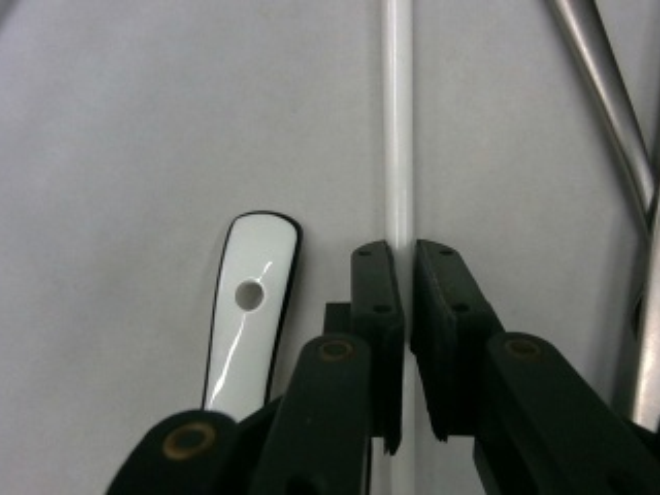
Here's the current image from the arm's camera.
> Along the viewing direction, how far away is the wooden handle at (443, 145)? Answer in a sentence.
I don't see any wooden handle in this image.
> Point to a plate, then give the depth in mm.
I don't see any plate in this image.
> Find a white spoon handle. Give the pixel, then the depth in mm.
(250, 310), 101 mm
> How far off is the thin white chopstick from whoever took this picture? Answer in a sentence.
Measured from the camera, the thin white chopstick is 108 mm away.
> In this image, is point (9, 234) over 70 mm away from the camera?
yes
